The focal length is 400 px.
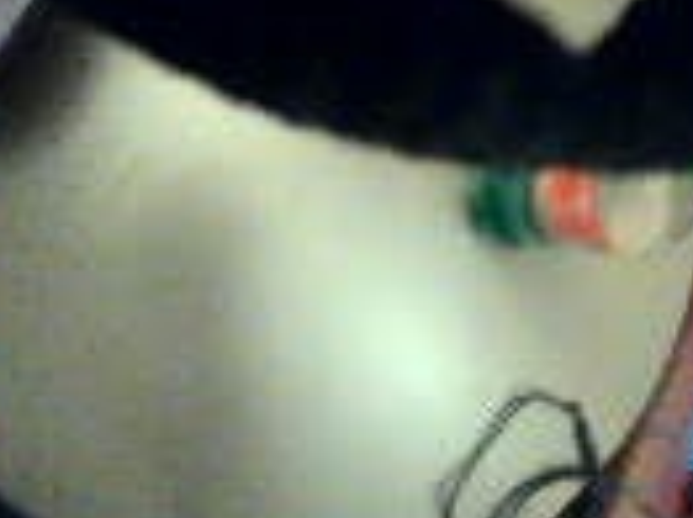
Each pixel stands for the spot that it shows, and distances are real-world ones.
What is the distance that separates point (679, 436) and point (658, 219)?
1.339 ft

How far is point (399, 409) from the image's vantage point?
29.9 centimetres

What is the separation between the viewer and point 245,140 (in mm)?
261

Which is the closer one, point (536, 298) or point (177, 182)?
point (177, 182)

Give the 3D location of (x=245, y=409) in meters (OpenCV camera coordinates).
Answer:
(-0.073, 0.099, 0.275)

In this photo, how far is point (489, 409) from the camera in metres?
0.318

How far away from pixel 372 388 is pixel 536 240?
0.159 m

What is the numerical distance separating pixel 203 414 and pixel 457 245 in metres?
0.216

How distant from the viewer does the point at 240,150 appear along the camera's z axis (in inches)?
10.28

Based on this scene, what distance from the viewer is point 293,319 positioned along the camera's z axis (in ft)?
0.910

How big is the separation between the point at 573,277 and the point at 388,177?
0.657ft

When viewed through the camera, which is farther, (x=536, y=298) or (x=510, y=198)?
(x=536, y=298)

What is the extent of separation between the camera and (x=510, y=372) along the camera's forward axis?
320 mm

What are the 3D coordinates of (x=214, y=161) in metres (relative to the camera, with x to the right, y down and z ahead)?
(-0.085, -0.058, 0.258)

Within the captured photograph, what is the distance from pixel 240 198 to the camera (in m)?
0.264

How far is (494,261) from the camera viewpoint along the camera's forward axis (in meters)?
0.309

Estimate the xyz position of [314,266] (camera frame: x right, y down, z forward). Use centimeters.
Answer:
(-2.1, 0.5, 27.8)

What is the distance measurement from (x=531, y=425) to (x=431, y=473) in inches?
4.19

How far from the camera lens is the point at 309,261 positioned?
0.277 m

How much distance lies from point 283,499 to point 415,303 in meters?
0.177
